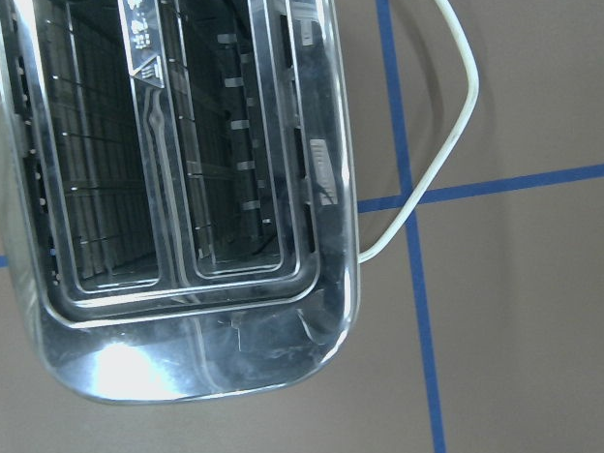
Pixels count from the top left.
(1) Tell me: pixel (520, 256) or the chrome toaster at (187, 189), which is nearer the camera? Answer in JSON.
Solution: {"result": "chrome toaster at (187, 189)"}
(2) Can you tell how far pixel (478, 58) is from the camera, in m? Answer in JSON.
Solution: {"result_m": 0.357}
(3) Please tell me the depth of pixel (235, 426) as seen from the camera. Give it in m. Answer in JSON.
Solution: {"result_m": 0.399}
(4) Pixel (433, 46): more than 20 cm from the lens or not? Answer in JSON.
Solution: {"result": true}
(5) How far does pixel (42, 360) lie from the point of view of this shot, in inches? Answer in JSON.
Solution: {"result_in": 8.0}
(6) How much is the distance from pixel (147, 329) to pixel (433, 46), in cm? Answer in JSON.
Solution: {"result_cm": 30.2}
